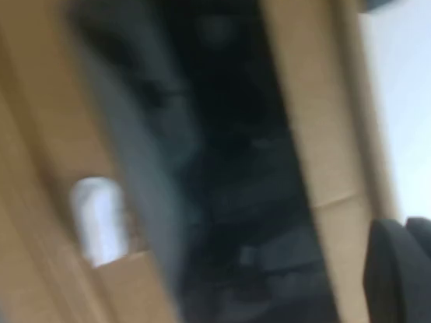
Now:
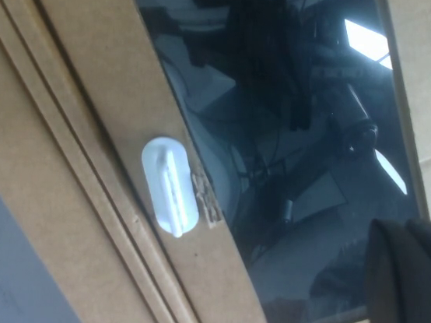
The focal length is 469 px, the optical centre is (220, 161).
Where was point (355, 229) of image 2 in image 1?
[267, 273]
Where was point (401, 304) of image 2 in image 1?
on the gripper
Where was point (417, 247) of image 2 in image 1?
on the gripper
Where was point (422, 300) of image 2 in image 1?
on the gripper
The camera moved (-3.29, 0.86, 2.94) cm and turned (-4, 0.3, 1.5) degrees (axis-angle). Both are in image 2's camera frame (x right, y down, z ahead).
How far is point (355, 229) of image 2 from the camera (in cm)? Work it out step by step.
Same point in image 1: (267, 273)
Lens distortion: small
Without the rotation = (267, 273) rotated by (4, -0.3, -1.5) degrees = (266, 238)
Parallax in x = 266 - 355 = -89 px
Pixels from centre = 266 - 220 = 46 px
Depth = (focal length * move right - pixels from centre * move ahead) / parallax = (469 * (-3.29) - 46 * 2.94) / (-89) = (-1543.01 - 135.24) / (-89) = -1678.25 / (-89) = 18.9 cm
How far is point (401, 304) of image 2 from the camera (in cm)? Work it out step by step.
Same point in image 1: it moves with the camera, so can't triangulate
Depth by eye ~ 7.0 cm
